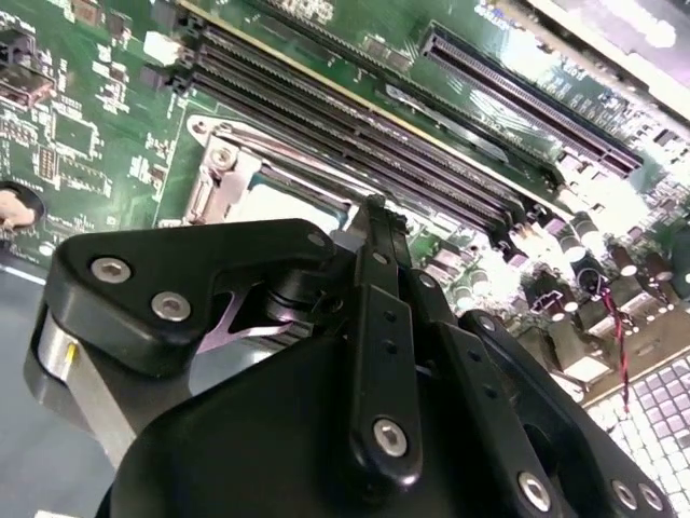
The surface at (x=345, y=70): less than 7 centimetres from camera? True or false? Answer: false
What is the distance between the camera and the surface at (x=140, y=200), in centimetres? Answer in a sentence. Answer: The surface at (x=140, y=200) lies at roughly 19 centimetres from the camera.
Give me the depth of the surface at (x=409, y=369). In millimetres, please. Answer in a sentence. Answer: Relative to the camera, the surface at (x=409, y=369) sits at a depth of 78 millimetres.
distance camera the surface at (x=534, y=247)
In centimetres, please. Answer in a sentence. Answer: The surface at (x=534, y=247) appears at a camera distance of 17 centimetres.
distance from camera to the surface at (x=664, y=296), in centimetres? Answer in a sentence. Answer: Seen from the camera, the surface at (x=664, y=296) lies at a depth of 19 centimetres.
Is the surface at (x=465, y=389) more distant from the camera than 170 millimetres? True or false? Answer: false
